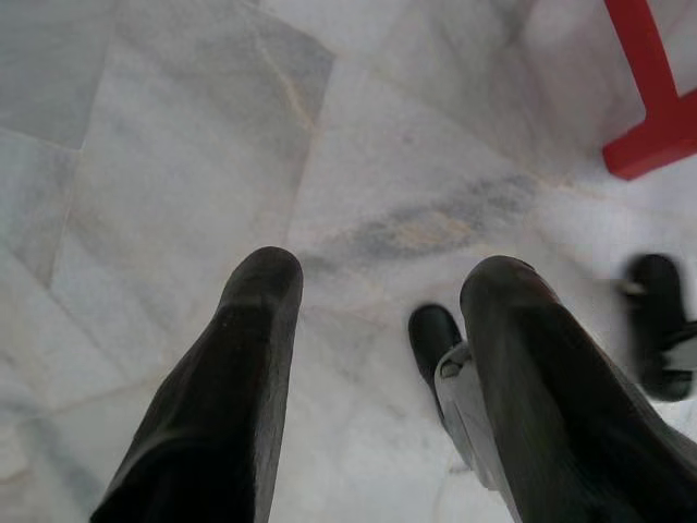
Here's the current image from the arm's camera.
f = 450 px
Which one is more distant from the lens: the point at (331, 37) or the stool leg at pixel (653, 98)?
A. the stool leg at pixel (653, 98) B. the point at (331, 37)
B
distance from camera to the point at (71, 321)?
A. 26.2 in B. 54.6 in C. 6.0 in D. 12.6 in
A
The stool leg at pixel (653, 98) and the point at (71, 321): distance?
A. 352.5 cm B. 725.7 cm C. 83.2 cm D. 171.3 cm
C
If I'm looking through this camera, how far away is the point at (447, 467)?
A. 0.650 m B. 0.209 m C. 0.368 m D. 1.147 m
A
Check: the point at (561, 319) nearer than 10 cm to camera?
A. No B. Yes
B
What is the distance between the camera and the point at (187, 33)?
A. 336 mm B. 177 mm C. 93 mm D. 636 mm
D
